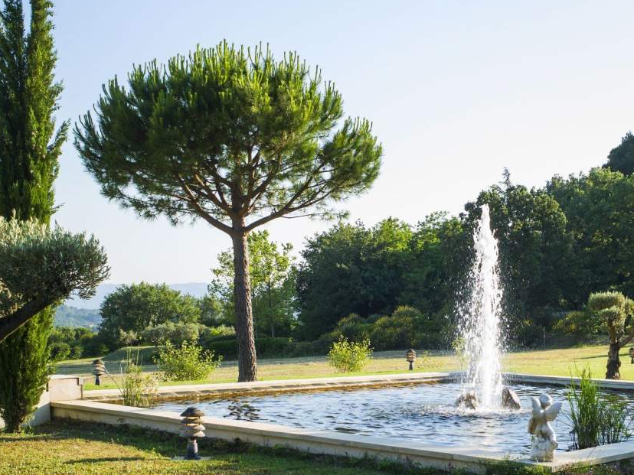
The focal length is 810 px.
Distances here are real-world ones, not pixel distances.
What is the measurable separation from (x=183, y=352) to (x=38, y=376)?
6074mm

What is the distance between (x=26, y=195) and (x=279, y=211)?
9.07m

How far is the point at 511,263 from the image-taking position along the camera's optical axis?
39.8 m

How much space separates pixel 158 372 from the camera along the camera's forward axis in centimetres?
1884

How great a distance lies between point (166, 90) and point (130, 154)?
64.5 inches

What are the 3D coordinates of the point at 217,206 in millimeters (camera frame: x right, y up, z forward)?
(-2272, 715, 19762)

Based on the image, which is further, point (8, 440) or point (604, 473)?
point (8, 440)

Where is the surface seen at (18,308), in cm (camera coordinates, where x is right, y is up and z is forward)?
(-188, -46, 554)

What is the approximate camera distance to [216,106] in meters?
18.4

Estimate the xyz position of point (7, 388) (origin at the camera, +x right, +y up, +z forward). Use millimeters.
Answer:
(-3902, -1940, 11065)

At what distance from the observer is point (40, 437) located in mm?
10283

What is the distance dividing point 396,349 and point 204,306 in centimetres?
1572

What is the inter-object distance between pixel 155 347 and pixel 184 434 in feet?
90.5

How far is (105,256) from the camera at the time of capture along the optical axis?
5.50 m

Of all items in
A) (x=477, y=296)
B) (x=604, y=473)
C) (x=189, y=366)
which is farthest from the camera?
(x=477, y=296)

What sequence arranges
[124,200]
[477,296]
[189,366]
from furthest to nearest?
[477,296]
[124,200]
[189,366]

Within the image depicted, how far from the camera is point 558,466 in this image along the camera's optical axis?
643 centimetres

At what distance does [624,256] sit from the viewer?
39.9 metres

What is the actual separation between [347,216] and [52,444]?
11.8 metres

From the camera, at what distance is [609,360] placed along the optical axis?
53.7 feet

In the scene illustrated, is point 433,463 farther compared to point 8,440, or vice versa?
point 8,440

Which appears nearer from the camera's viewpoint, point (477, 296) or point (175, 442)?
point (175, 442)

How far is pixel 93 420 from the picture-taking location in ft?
37.1
